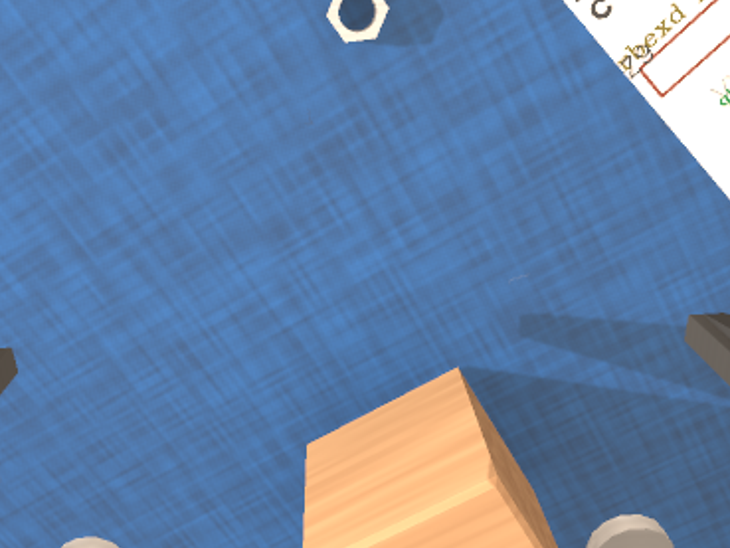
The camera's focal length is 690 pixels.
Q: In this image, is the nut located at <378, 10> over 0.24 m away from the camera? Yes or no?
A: no
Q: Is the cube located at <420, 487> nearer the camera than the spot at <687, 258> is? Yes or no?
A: yes
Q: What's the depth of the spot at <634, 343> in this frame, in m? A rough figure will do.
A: Looks like 0.16 m.
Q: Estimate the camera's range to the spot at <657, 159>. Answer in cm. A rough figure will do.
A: It's 14 cm away.
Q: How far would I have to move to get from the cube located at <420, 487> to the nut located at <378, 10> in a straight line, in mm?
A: ~86 mm
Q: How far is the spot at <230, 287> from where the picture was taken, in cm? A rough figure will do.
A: About 15 cm.
